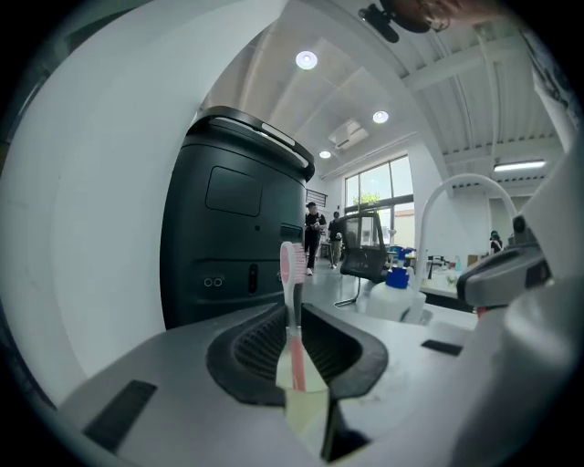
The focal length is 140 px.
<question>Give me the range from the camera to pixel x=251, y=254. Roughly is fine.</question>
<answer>40cm</answer>
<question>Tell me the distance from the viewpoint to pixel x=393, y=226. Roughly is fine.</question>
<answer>451cm</answer>
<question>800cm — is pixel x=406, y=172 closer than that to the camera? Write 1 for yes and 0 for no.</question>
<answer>1</answer>
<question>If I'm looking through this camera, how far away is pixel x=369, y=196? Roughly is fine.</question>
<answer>549cm</answer>
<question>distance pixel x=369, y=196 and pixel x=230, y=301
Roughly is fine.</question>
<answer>649cm</answer>
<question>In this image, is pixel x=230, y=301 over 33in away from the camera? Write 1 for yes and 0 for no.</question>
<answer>0</answer>
